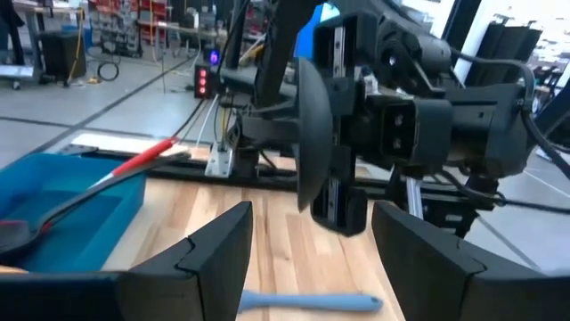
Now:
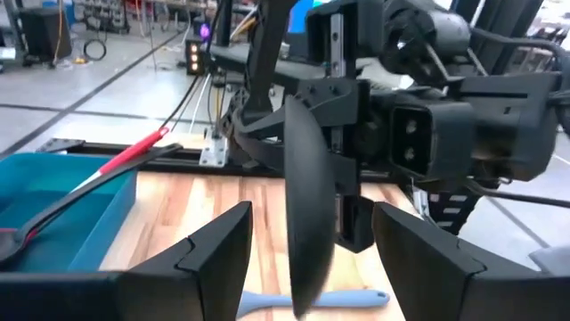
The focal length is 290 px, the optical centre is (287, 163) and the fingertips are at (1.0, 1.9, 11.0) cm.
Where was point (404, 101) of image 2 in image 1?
[394, 98]
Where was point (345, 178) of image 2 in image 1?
[340, 163]
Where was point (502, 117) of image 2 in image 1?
[477, 120]
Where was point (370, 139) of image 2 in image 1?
[364, 130]
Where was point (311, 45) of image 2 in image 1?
[316, 54]
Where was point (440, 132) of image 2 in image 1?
[421, 119]
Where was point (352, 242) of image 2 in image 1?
[344, 227]
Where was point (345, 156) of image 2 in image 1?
[341, 145]
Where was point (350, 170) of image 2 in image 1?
[345, 156]
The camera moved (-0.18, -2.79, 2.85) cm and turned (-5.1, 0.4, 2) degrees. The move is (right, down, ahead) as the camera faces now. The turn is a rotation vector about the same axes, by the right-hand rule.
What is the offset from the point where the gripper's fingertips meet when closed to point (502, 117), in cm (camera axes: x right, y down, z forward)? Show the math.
In image 1: (477, 120)
Lens distortion: small
Without the rotation = (477, 120) rotated by (5.1, -0.4, -2) degrees = (475, 87)
Parallax in y = 87 - 117 = -30 px
Pixels from centre = 87 - 163 = -76 px
Depth = (focal length * move down - pixels from centre * move ahead) / parallax = (290 * (-2.79) - (-76) * 2.85) / (-30) = (-809.1 - (-216.6)) / (-30) = -592.5 / (-30) = 19.8 cm
Right of the camera: about 15.0 cm
Down from the camera: about -3.2 cm
From the fingertips = (right, down, depth) - fingertips = (15.0, -3.2, 19.8) - (1.0, 1.9, 11.0) = (14.0, -5.1, 8.8) cm
Would closing now pinch that exact spot? no
